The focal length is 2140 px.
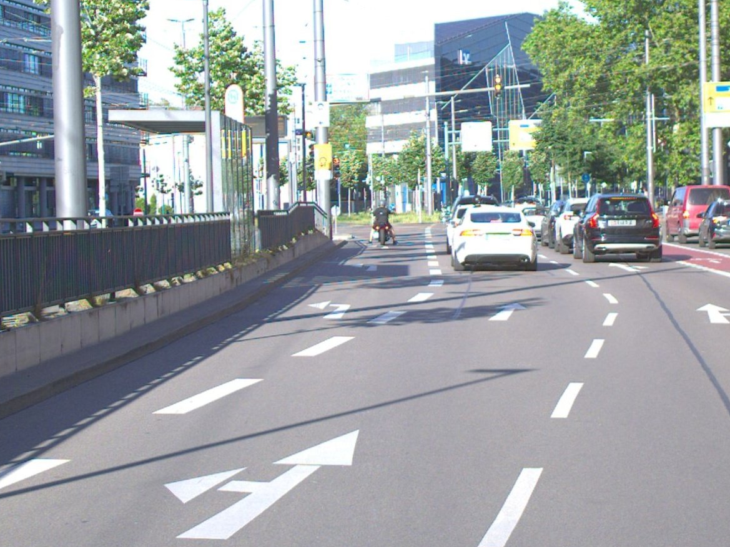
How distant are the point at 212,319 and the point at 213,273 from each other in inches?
154

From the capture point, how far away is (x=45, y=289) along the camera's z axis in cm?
1979

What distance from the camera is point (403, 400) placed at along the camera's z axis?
706 inches

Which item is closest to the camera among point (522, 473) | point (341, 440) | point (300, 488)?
point (300, 488)

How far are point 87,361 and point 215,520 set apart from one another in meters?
9.64

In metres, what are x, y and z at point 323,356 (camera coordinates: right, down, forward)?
(-0.45, 0.89, 23.04)

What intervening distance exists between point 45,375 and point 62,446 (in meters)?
4.47

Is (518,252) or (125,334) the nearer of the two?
(125,334)

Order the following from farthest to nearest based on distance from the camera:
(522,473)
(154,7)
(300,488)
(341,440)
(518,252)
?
(518,252) → (154,7) → (341,440) → (522,473) → (300,488)

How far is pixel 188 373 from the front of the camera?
20751mm

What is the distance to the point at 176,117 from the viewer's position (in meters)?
37.1

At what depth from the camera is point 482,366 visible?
2155cm

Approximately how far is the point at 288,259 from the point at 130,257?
65.5ft

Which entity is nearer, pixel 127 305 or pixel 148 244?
pixel 127 305

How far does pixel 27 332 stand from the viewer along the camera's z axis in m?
19.2

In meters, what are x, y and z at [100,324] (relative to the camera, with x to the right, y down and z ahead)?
(-2.68, 0.52, 21.70)

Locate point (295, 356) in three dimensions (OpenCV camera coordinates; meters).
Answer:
(-0.75, 0.89, 23.07)

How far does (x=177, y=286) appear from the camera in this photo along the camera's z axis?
27.4 m

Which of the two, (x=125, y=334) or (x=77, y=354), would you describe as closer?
(x=77, y=354)

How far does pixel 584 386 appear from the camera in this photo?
1936 centimetres

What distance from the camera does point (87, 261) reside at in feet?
71.6

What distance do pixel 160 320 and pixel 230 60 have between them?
24.7 m

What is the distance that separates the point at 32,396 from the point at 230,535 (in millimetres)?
6490
